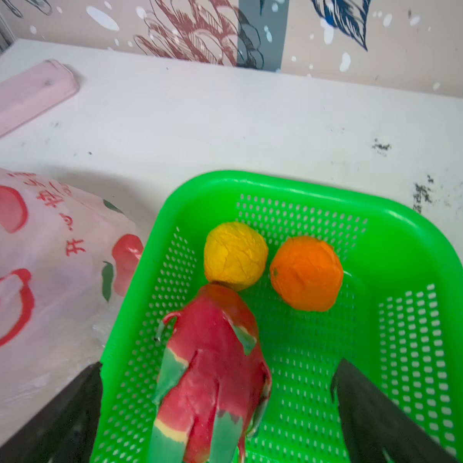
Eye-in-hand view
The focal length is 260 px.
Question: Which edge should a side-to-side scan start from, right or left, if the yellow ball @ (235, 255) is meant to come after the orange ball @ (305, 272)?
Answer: Right.

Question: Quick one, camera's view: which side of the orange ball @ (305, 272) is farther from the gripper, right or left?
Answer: Right.

